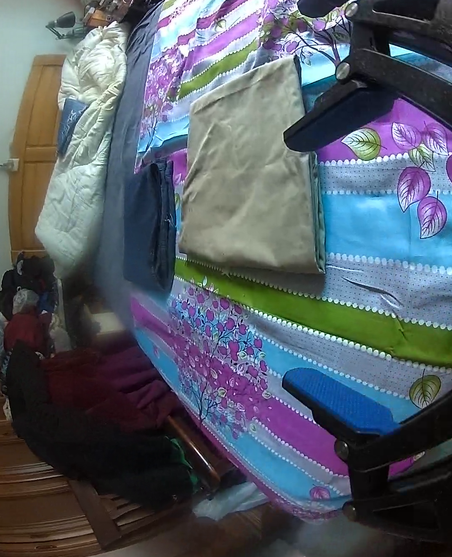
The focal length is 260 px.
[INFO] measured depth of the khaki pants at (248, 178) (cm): 35.9
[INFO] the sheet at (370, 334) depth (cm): 26.1
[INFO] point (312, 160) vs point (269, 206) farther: point (269, 206)
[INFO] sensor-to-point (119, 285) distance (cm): 94.7
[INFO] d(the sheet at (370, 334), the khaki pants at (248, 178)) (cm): 26.9
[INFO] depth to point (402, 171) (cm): 21.2
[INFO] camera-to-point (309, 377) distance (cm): 9.8
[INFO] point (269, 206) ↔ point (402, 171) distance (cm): 18.0
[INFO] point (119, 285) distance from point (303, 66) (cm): 92.3
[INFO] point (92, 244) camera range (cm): 114.0
